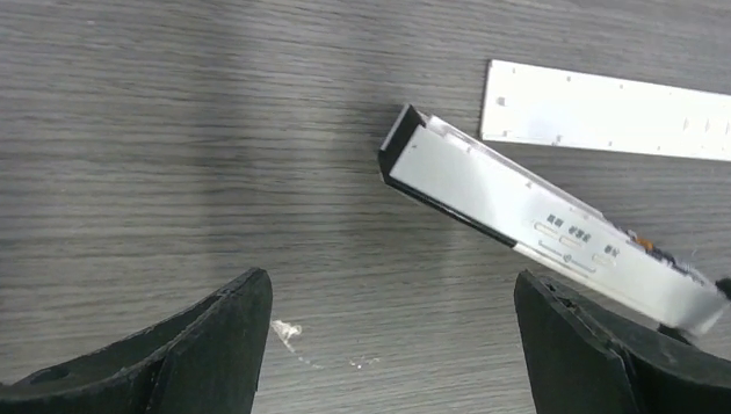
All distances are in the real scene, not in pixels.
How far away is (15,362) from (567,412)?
0.164 meters

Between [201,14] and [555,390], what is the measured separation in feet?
0.472

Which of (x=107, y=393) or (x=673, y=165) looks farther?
(x=673, y=165)

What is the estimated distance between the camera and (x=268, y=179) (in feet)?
0.565

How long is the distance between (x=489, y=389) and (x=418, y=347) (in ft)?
0.144

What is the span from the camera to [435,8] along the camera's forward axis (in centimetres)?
17.4

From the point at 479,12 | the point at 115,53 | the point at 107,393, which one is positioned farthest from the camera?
the point at 479,12

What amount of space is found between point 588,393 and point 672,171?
0.553 feet

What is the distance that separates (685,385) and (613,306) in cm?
18.2

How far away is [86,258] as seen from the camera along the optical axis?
0.534ft

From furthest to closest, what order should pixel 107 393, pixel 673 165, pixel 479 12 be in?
pixel 673 165 → pixel 479 12 → pixel 107 393

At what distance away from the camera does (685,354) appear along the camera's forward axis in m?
0.078

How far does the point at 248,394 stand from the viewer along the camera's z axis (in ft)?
0.414

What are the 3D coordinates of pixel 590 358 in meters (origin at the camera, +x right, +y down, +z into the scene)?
(0.043, 0.029, 0.092)

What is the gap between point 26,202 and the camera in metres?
0.155

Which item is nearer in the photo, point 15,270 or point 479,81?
point 15,270

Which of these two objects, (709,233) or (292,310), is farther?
(709,233)

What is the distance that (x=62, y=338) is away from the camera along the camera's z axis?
0.545ft

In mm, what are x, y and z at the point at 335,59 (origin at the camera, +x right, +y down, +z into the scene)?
(-9, -49, 169)

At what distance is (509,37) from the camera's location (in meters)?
0.183

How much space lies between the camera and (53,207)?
158mm

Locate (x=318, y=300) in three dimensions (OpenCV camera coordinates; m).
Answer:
(-0.017, 0.035, 0.187)
